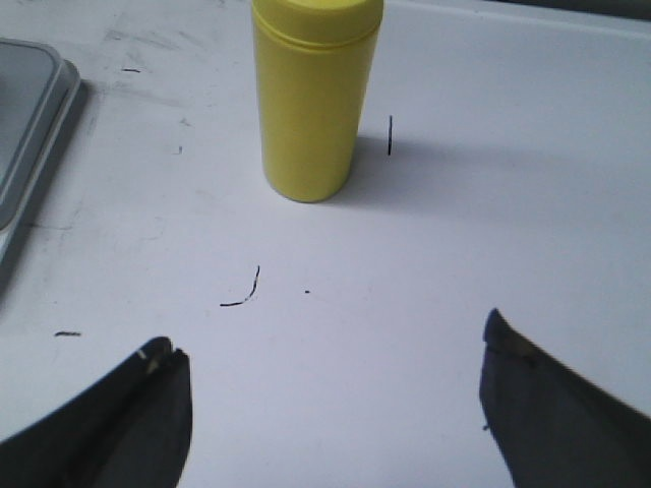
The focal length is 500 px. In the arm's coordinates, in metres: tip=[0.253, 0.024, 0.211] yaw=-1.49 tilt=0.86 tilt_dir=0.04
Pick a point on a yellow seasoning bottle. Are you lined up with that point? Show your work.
Yellow seasoning bottle: at (315, 45)
Going straight down, the gripper lands at: (322, 453)
Offset right in the picture ~ -0.003 m
Offset up in the picture ~ 0.150 m
Picture right, in the arm's axes = (cos(yaw), sin(yaw)) = (cos(-1.49), sin(-1.49)) = (0.081, -0.997)
Picture up, in the arm's axes = (-sin(yaw), cos(yaw)) = (0.997, 0.081)
Move = offset right * picture right + offset up * picture up = -0.003 * (0.081, -0.997) + 0.150 * (0.997, 0.081) = (0.149, 0.015) m
Target = tip + move = (0.253, 0.024) + (0.149, 0.015) = (0.402, 0.039) m
Distance to move = sqrt(0.149**2 + 0.015**2) = 0.150 m
Lined up (within 0.02 m)? 0.150 >= 0.02, so no
